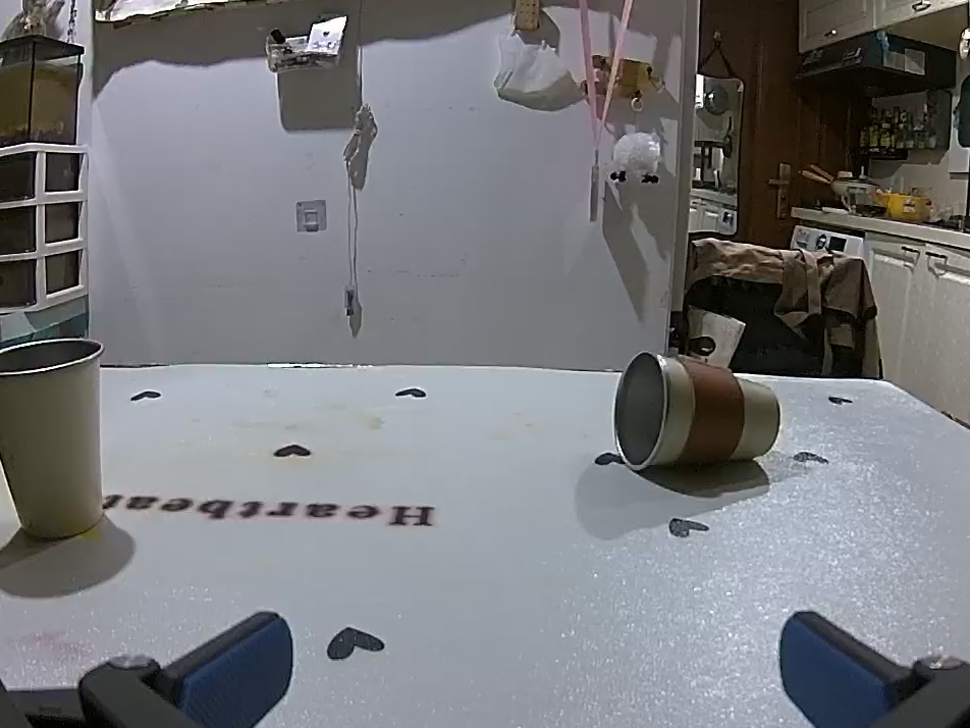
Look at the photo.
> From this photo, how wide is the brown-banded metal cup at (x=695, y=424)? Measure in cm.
7.3
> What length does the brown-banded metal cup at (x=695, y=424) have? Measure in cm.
12.2
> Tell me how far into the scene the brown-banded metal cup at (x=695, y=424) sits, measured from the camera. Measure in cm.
49.3
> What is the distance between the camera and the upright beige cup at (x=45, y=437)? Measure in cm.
34.9
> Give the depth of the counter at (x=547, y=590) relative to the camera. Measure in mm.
365
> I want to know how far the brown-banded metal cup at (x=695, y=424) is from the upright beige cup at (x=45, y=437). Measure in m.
0.397
